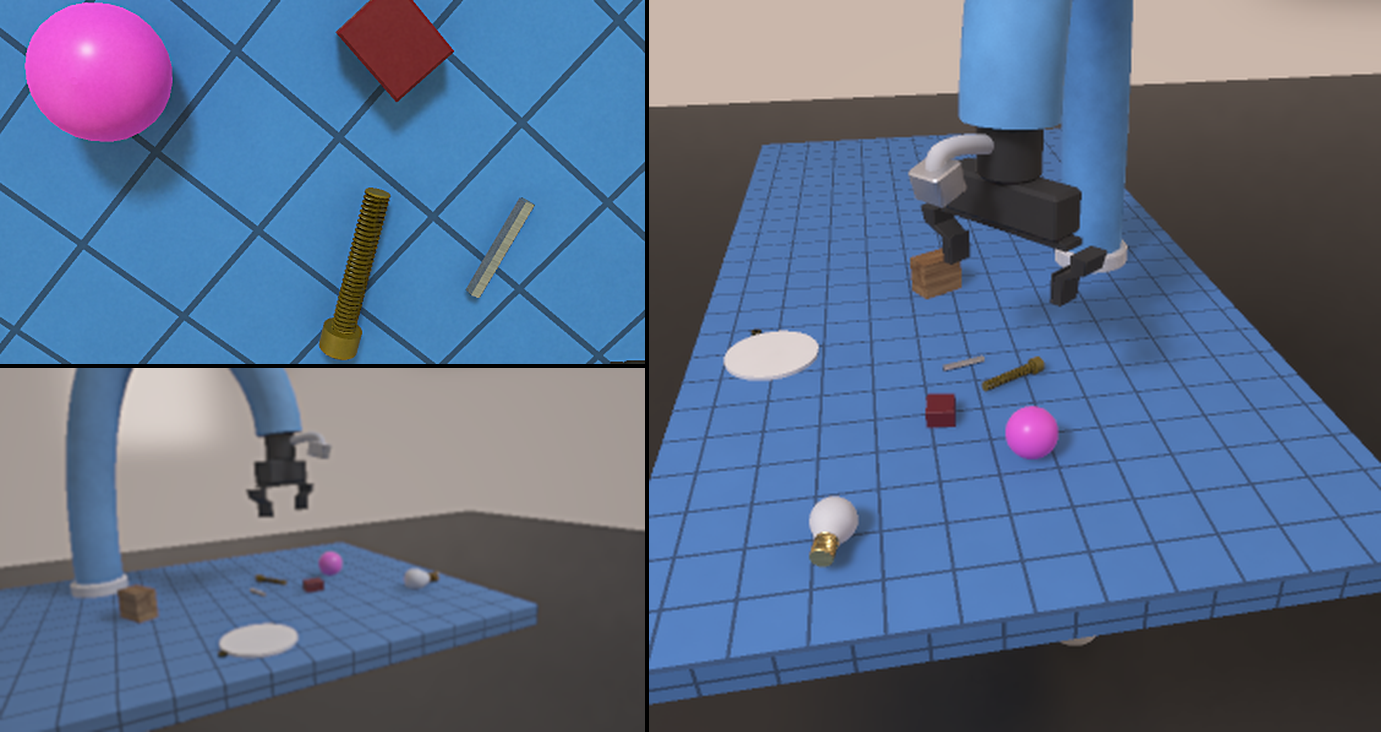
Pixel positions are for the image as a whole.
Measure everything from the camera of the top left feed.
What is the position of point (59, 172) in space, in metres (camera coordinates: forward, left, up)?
(0.215, 0.097, 0.004)

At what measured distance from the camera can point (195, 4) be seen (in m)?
0.199

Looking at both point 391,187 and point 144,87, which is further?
point 391,187

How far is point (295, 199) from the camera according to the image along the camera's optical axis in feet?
0.716

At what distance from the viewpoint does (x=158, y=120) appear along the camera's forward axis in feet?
0.689

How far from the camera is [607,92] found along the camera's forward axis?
0.207 meters

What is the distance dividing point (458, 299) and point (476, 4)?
11.3 cm

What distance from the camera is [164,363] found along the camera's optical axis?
0.237m

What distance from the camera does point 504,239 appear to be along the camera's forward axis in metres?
0.216

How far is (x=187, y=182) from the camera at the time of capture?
216 millimetres

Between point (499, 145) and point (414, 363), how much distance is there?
0.096m

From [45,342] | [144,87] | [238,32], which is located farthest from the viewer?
[45,342]

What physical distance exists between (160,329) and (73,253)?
0.045 m

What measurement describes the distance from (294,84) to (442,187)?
0.221 feet

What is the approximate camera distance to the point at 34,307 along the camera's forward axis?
0.756ft

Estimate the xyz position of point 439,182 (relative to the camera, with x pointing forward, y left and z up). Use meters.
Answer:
(0.217, -0.044, 0.000)
